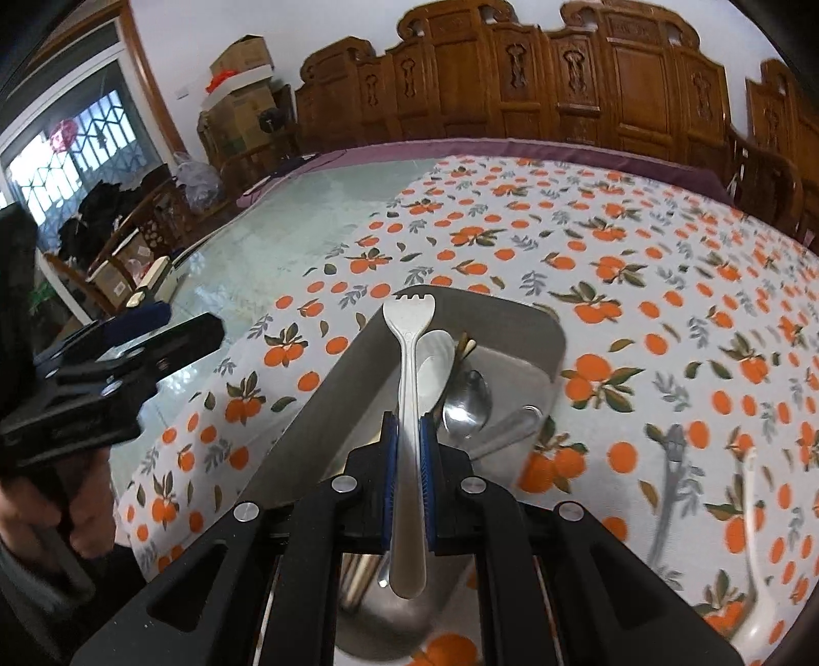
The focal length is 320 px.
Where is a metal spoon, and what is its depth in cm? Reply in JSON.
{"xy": [467, 406], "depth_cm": 18.9}
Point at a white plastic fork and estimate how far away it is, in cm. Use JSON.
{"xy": [408, 317], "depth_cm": 15.2}
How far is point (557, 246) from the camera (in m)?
0.30
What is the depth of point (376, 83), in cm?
109.5
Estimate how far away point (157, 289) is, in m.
0.46
